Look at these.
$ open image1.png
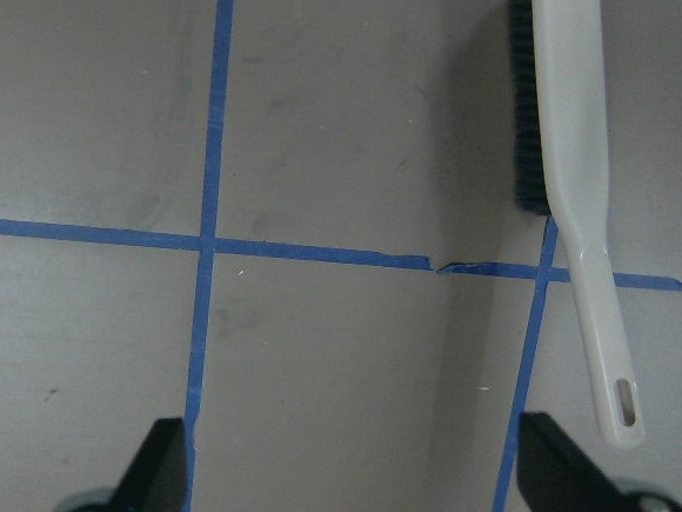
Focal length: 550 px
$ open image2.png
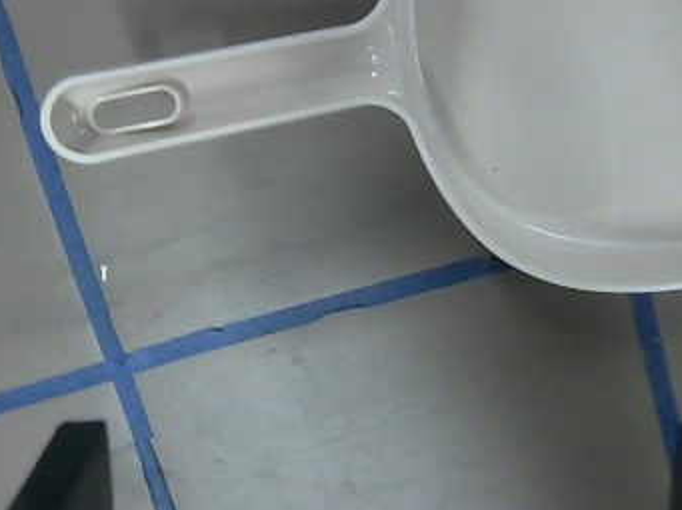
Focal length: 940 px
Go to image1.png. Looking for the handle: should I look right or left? right
